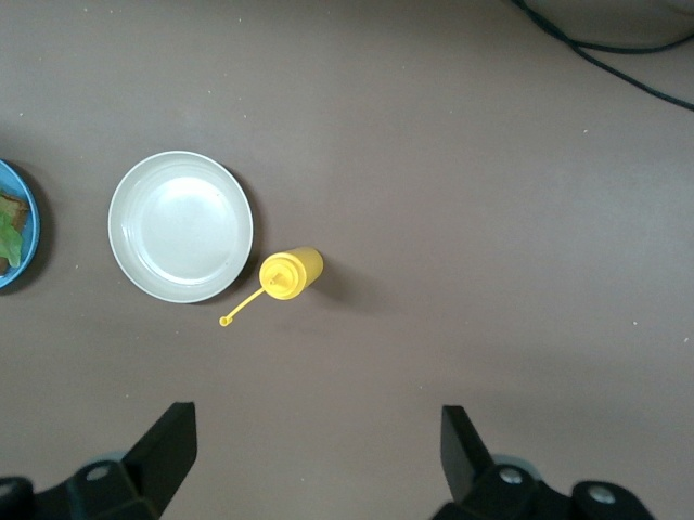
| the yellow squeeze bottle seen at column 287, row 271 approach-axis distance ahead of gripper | 25.0 centimetres |
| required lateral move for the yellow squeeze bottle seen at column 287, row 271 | left |
